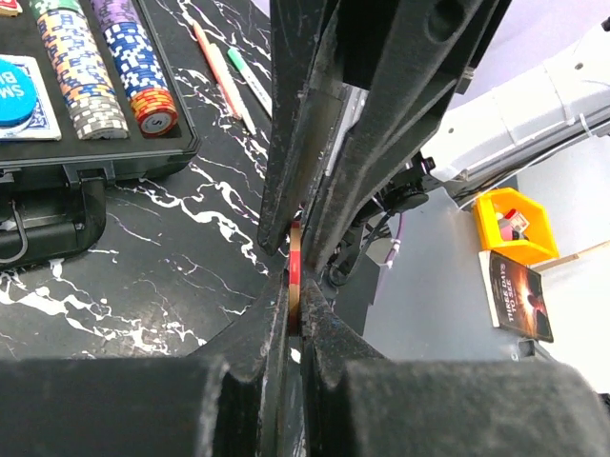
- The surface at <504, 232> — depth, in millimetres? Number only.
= 820
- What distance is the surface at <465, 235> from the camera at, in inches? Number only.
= 31.0
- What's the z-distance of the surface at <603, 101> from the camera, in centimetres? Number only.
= 37.1
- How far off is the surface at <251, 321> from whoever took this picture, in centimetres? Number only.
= 9.7
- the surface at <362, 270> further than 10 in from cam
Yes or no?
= yes
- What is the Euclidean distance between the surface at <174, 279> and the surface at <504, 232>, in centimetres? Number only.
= 68.4
